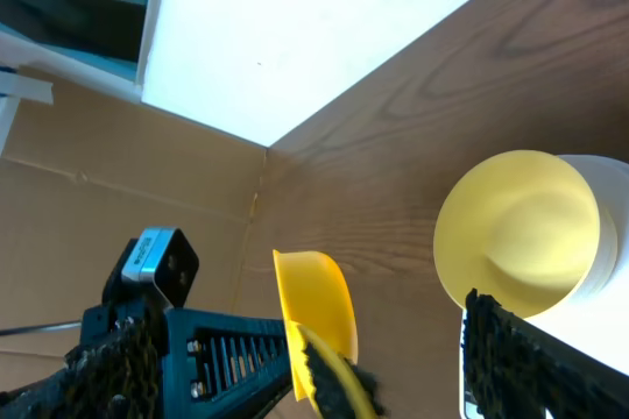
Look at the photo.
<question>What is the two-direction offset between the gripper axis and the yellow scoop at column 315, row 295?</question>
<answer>Shift 8 millimetres to the right and 20 millimetres down.</answer>
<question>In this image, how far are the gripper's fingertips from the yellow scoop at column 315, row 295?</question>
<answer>About 52 millimetres from the yellow scoop at column 315, row 295.</answer>
